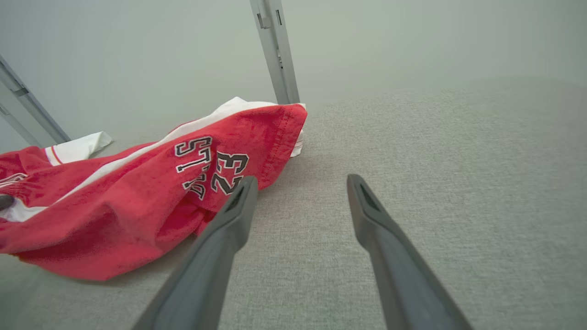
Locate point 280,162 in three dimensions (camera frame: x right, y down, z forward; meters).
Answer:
(-0.011, -0.002, 0.206)

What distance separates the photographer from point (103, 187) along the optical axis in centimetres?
18.8

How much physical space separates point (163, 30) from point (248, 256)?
75.7cm

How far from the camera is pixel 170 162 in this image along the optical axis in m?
0.179

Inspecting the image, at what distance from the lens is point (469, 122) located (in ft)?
0.868

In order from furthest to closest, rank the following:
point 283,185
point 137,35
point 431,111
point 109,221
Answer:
1. point 137,35
2. point 431,111
3. point 283,185
4. point 109,221

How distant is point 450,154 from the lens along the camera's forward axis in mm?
229

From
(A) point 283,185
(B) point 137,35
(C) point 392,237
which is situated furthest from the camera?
(B) point 137,35

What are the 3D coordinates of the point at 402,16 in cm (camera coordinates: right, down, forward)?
(27.2, -37.1, 55.6)

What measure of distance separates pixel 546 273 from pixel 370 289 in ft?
0.366

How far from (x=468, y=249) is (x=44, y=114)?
142.6cm

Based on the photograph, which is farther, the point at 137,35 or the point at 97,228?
the point at 137,35

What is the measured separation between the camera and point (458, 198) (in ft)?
0.617

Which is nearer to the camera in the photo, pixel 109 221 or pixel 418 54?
pixel 109 221

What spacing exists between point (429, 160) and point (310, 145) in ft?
0.425

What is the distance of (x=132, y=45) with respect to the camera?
697mm

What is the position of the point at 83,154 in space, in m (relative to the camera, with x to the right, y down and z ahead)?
(-0.377, -0.019, 0.395)

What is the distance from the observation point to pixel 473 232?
6.48 inches

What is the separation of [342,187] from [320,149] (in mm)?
69

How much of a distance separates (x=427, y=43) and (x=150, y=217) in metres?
0.714

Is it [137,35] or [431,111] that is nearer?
[431,111]

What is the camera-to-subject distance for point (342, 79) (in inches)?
26.45

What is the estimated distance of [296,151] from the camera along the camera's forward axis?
0.899 ft
